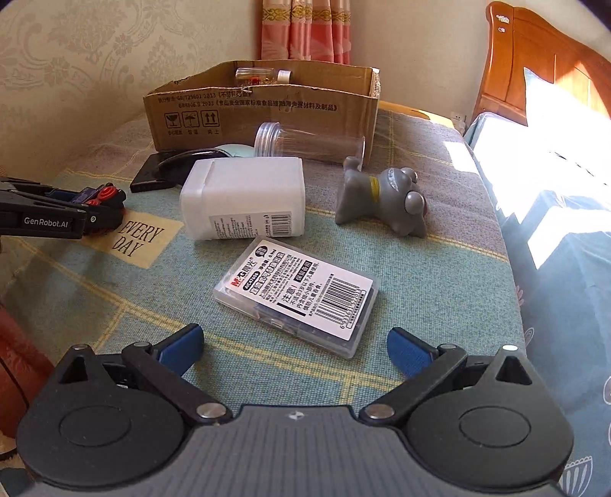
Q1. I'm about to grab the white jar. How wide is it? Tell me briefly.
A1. A grasp on the white jar requires a jaw opening of about 81 millimeters.

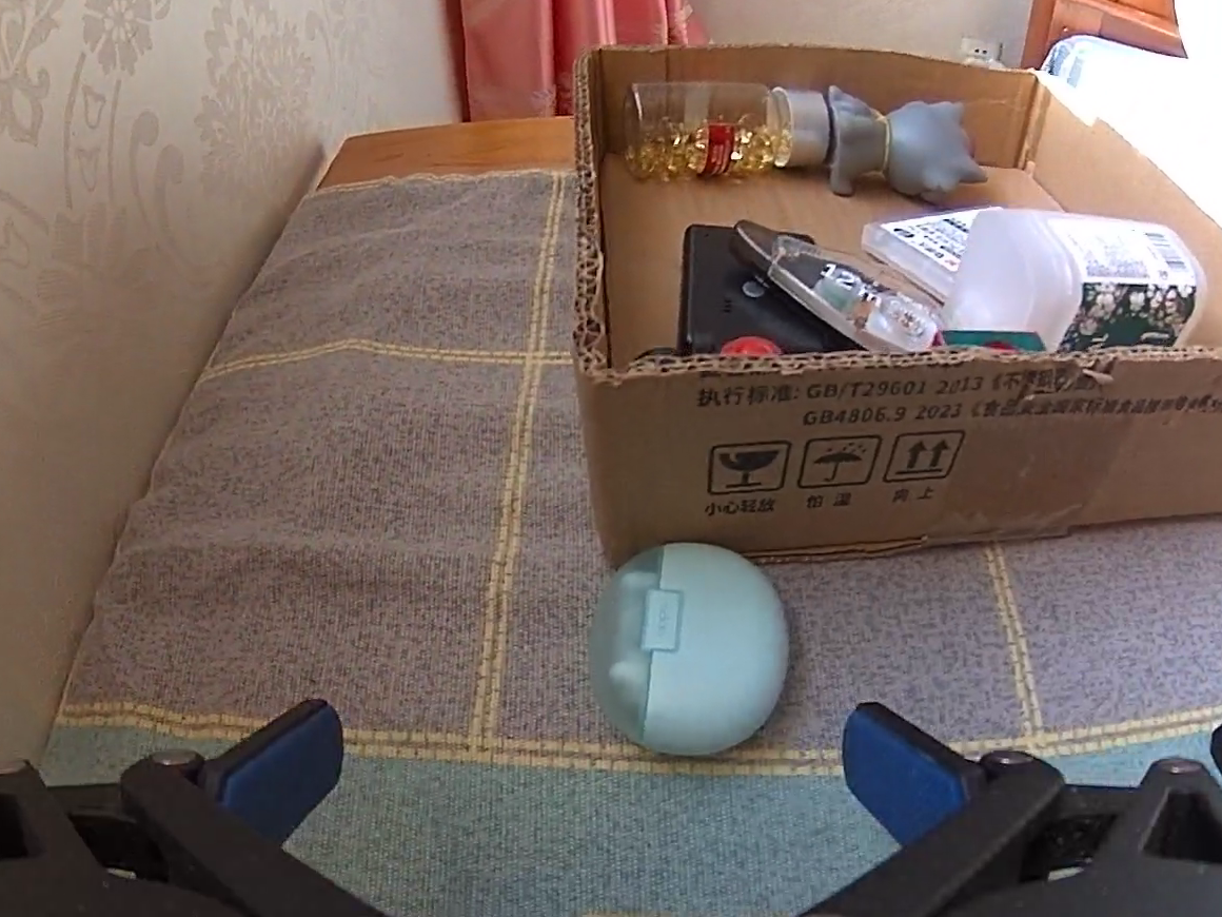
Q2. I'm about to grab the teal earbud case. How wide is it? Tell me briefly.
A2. A grasp on the teal earbud case requires a jaw opening of about 51 millimeters.

